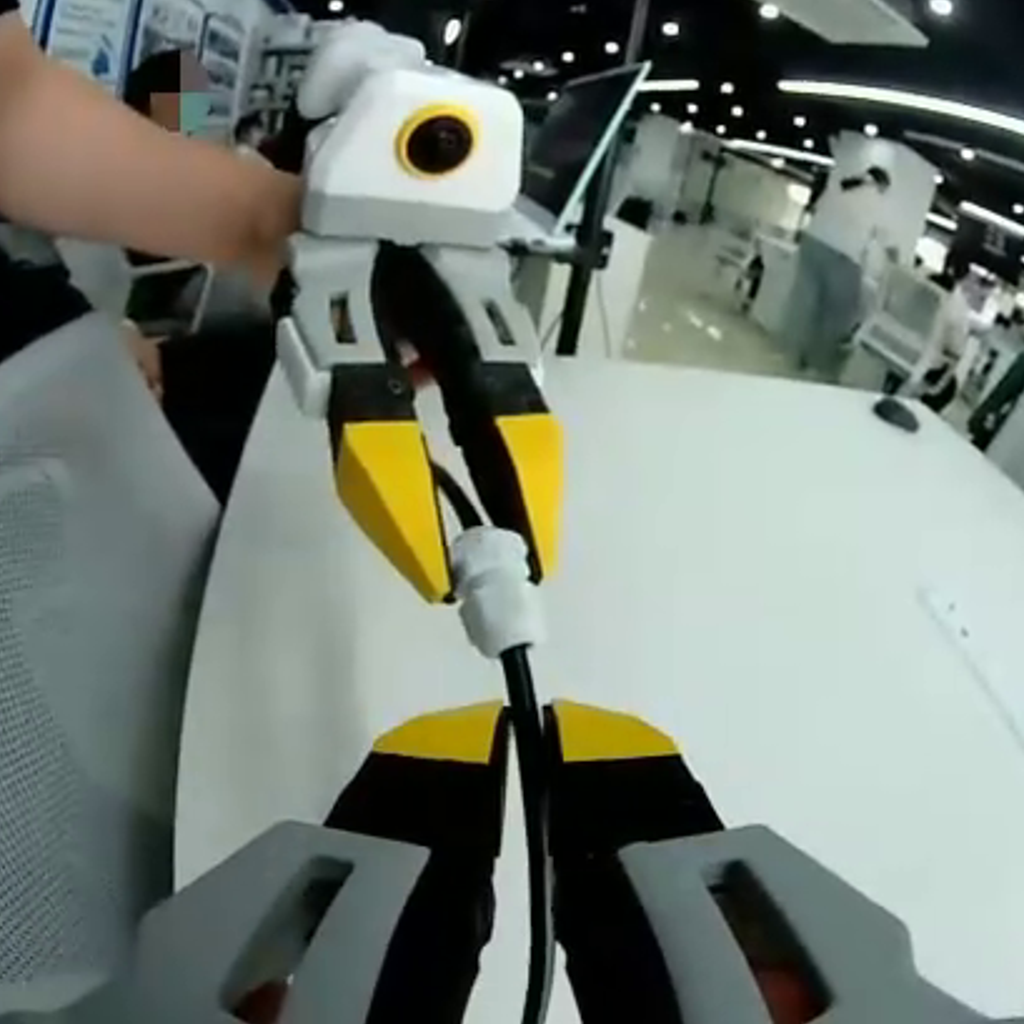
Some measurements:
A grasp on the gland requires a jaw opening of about 0.7 inches.
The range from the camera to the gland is 4.9 inches.
